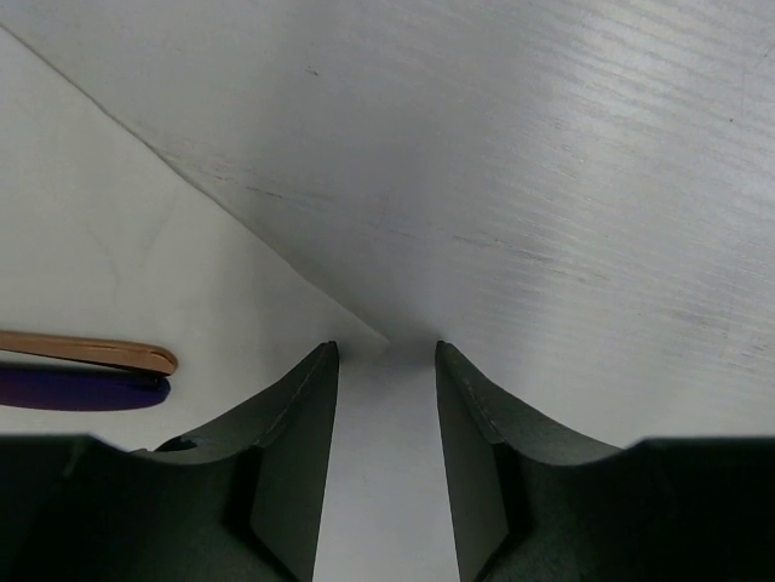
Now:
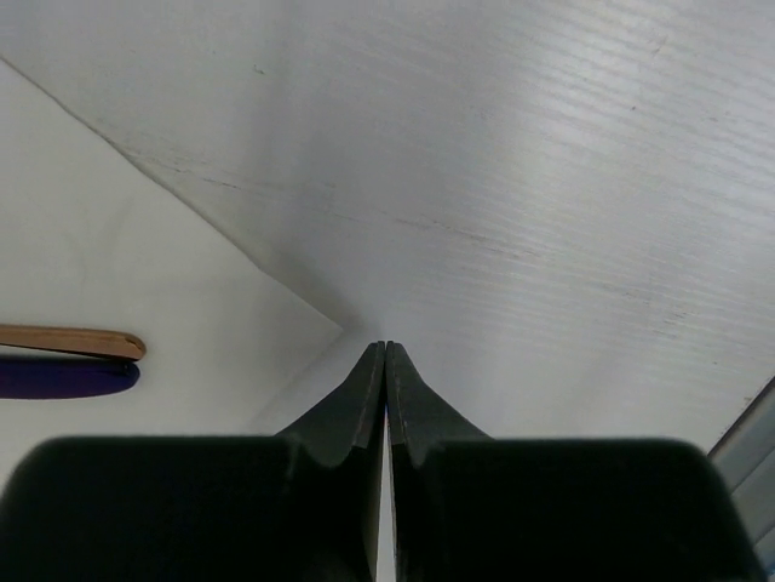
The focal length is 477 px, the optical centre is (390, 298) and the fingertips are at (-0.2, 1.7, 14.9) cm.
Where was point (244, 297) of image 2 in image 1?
[286, 310]
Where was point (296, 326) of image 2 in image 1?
[340, 339]
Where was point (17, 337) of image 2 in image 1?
[42, 346]
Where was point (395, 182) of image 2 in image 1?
[455, 196]
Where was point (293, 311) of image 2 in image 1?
[339, 323]
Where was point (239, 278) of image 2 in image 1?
[282, 289]
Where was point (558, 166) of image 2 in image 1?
[636, 183]
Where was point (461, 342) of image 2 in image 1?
[518, 367]
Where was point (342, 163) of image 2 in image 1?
[398, 174]
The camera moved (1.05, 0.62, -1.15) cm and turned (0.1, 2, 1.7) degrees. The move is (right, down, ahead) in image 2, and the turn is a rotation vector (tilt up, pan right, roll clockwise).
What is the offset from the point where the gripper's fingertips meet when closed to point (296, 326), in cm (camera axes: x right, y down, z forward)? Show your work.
In image 1: (340, 339)
Lens distortion: small
Corrected for the turn = (340, 339) rotated by (-0.1, -2, -1.7) degrees = (324, 342)
Disparity in x = 324 - 296 = 28 px
Pixels from centre = 324 - 390 = -66 px
Depth = (focal length * move right - pixels from centre * move ahead) / disparity = (477 * 1.05 - (-66) * (-1.15)) / 28 = (500.85 - 75.9) / 28 = 424.95 / 28 = 15.2 cm
Right of the camera = (x - centre x) * depth / focal length = (296 - 390) * 15.2 / 477 = -3.0 cm
Down from the camera = (y - centre y) * depth / focal length = (326 - 298) * 15.2 / 477 = 0.9 cm
From the fingertips = (right, down, depth) - fingertips = (-3.0, 0.9, 15.2) - (-0.2, 1.7, 14.9) = (-2.8, -0.8, 0.3) cm
Between the fingers? maybe
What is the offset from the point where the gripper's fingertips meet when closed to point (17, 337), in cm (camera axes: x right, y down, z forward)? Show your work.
In image 1: (42, 346)
Lens distortion: small
Corrected for the turn = (42, 346) rotated by (-0.1, -2, -1.7) degrees = (17, 359)
Disparity in y = 359 - 337 = 22 px
Pixels from centre = 359 - 298 = 61 px
Depth = (focal length * move down - pixels from centre * move ahead) / disparity = (477 * 0.62 - 61 * (-1.15)) / 22 = (295.74 - (-70.15)) / 22 = 365.89 / 22 = 16.6 cm
Right of the camera ≈ -13.2 cm
Down from the camera ≈ 1.4 cm
From the fingertips = (right, down, depth) - fingertips = (-13.2, 1.4, 16.6) - (-0.2, 1.7, 14.9) = (-13.0, -0.3, 1.7) cm
Between the fingers? no
